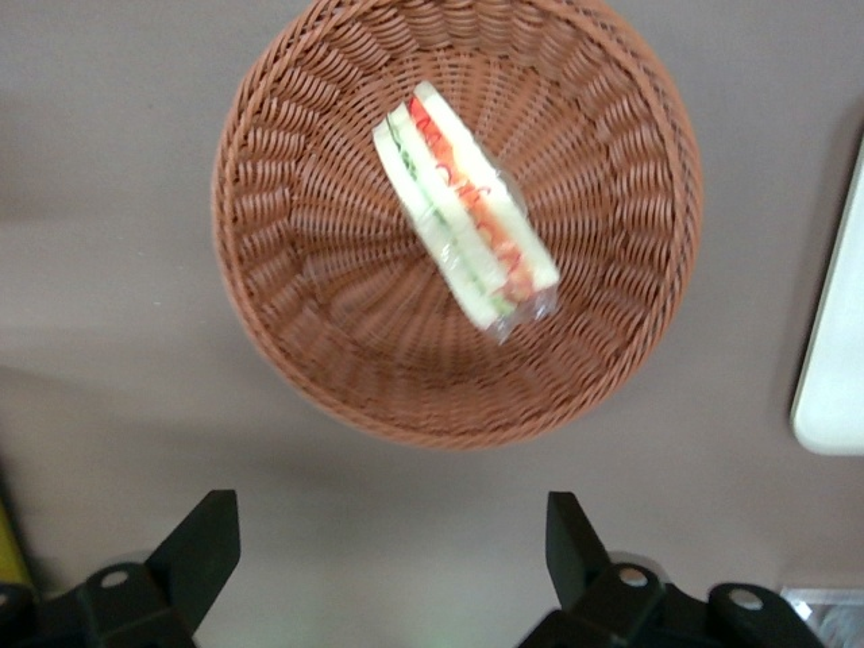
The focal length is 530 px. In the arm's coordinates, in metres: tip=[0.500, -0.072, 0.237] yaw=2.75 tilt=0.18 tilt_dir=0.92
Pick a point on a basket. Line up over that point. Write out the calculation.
Basket: pixel (340, 296)
Going straight down, the gripper lands at: (431, 300)
Gap right in the image: about -0.064 m
Gap up in the image: about 0.003 m
Image right, in the arm's axes = (cos(yaw), sin(yaw)) = (cos(2.75), sin(2.75)) = (-0.924, 0.382)
Image up, in the arm's axes = (-sin(yaw), cos(yaw)) = (-0.382, -0.924)
Move = gap right * image right + gap up * image up = -0.064 * (-0.924, 0.382) + 0.003 * (-0.382, -0.924) = (0.058, -0.027) m
Target = tip + move = (0.500, -0.072) + (0.058, -0.027) = (0.558, -0.099) m
Distance to move = sqrt(0.058^2 + (-0.027)^2) = 0.064 m
Lined up already (within 0.02 m)? 0.064 >= 0.02, so no
